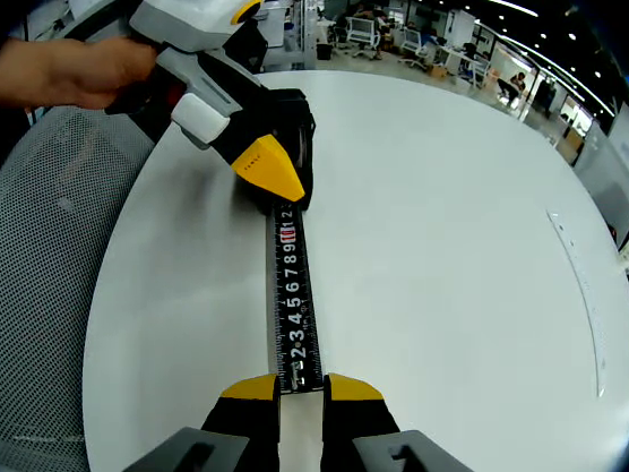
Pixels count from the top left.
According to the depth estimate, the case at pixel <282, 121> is 159 millimeters from the camera.
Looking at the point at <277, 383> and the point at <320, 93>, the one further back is the point at <320, 93>.
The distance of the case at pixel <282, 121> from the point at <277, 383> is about 164 millimeters.
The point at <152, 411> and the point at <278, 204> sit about 182 millimeters from each other.
